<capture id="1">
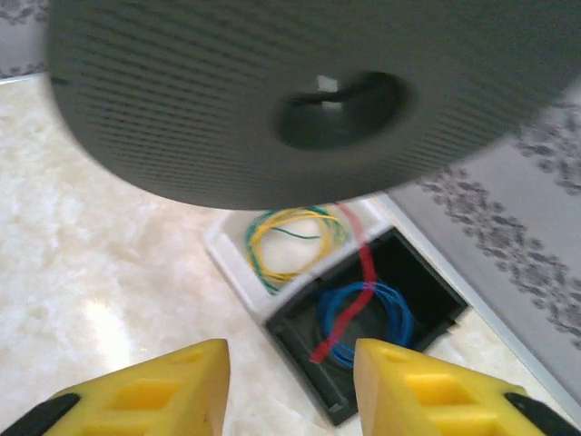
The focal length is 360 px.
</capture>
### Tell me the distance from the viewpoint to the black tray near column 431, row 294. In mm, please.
About 397 millimetres.

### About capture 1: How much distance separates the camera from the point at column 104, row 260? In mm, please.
Looks like 399 millimetres.

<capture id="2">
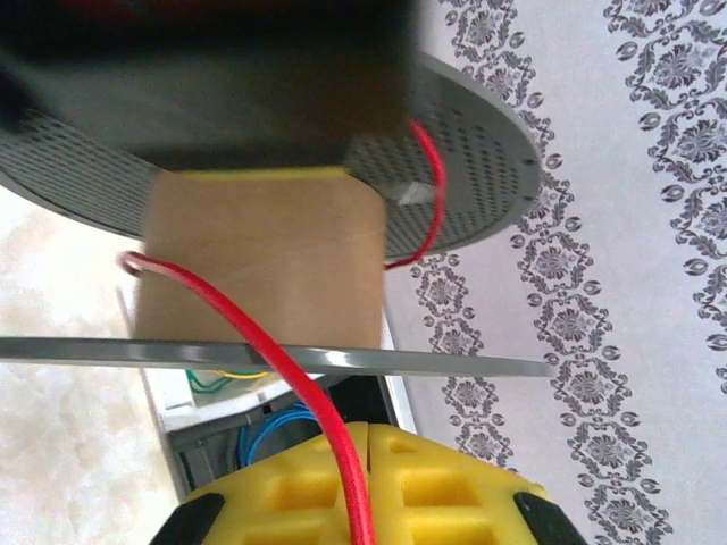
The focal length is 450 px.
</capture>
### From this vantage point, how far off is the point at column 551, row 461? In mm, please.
Looks like 448 millimetres.

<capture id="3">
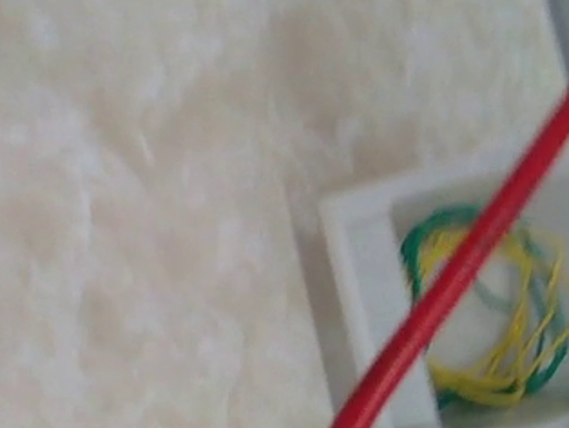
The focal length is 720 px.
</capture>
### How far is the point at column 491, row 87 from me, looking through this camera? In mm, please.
Roughly 469 millimetres from the viewpoint.

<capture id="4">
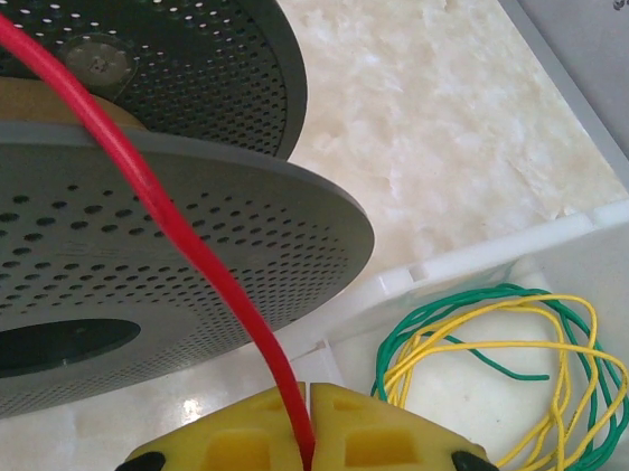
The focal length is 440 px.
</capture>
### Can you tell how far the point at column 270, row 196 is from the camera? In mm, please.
Roughly 78 millimetres from the viewpoint.

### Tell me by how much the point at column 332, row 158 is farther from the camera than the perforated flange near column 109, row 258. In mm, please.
Close to 206 millimetres.

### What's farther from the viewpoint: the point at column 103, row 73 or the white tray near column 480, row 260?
Farther: the white tray near column 480, row 260

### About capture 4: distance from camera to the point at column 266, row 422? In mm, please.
Close to 72 millimetres.

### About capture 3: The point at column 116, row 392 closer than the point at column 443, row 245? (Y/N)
Y

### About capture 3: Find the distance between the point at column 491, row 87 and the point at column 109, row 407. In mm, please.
approx 322 millimetres

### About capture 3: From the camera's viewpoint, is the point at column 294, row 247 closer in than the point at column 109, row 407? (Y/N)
N

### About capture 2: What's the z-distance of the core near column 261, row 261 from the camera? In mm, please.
The camera is 127 millimetres from the core near column 261, row 261.

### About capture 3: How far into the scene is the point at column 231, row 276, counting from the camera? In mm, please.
The depth is 312 millimetres.

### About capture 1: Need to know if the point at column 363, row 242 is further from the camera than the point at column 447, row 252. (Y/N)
N

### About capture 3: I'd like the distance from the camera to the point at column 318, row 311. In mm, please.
It's 335 millimetres away.

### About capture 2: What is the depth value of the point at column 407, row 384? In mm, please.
It's roughly 565 millimetres from the lens.

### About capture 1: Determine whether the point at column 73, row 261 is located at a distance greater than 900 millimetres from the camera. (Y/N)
N

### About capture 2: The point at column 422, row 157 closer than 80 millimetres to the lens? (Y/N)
N

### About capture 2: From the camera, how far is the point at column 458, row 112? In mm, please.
Roughly 109 millimetres from the viewpoint.

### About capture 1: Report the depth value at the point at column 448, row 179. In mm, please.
Approximately 485 millimetres.

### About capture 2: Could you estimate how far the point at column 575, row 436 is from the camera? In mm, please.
428 millimetres, roughly.

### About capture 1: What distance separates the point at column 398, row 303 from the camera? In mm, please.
Looks like 400 millimetres.

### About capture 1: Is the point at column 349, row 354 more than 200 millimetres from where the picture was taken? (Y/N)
Y

